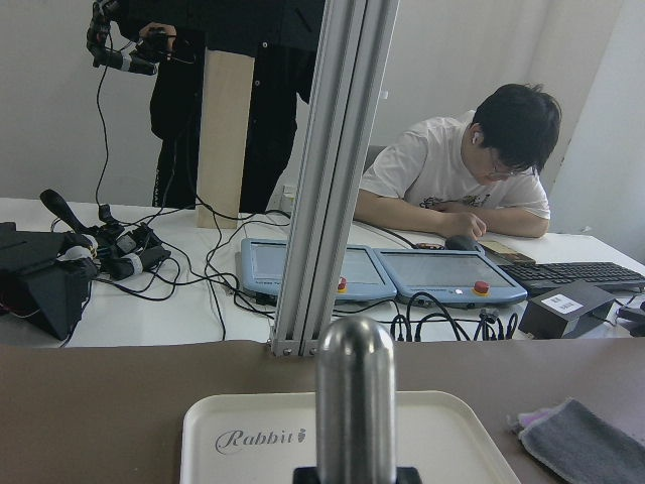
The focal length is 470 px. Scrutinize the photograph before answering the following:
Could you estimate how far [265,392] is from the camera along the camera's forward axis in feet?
1.64

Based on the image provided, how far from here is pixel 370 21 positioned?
41.6cm

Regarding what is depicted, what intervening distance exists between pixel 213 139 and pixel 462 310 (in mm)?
639

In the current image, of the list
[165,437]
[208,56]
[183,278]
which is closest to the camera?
[165,437]

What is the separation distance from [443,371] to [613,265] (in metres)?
0.95

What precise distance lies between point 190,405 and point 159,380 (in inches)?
1.96

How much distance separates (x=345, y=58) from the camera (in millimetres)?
426

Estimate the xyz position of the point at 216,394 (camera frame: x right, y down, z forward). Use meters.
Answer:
(-0.111, 0.156, 0.488)

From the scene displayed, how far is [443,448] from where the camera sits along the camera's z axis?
47.4 cm

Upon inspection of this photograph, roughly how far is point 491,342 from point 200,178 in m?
0.71

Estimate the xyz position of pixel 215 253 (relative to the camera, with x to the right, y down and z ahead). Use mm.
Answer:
(-230, 19, 998)

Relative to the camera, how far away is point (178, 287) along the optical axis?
0.85m

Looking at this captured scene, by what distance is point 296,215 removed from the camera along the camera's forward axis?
0.49 metres

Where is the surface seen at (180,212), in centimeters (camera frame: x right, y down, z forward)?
(-35.3, -8.1, 116.5)

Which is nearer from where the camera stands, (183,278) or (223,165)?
(183,278)

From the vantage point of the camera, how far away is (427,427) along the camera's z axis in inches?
19.61

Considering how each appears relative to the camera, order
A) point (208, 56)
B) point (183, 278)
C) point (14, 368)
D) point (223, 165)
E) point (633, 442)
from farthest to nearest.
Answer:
point (223, 165) → point (208, 56) → point (183, 278) → point (633, 442) → point (14, 368)

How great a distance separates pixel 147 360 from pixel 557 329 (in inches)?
28.57

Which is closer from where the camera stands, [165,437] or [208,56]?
[165,437]

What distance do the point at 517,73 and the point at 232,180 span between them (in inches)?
72.33

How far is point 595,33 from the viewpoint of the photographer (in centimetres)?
192.8

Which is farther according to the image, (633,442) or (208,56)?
(208,56)

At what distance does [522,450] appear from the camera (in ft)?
1.61
